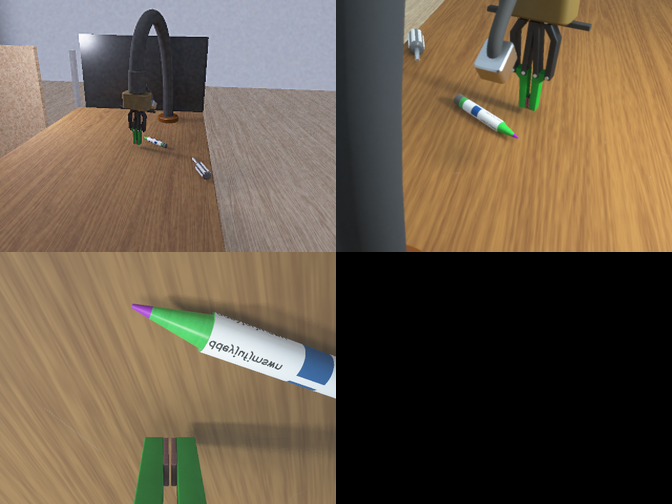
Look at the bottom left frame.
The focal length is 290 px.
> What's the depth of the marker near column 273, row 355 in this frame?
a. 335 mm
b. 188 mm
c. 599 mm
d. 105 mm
d
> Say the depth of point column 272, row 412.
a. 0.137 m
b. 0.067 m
a
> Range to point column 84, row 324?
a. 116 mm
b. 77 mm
a
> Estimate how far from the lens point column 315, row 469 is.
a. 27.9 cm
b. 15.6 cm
b
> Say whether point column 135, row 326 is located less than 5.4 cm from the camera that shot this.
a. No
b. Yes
a
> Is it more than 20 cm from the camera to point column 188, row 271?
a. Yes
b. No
b
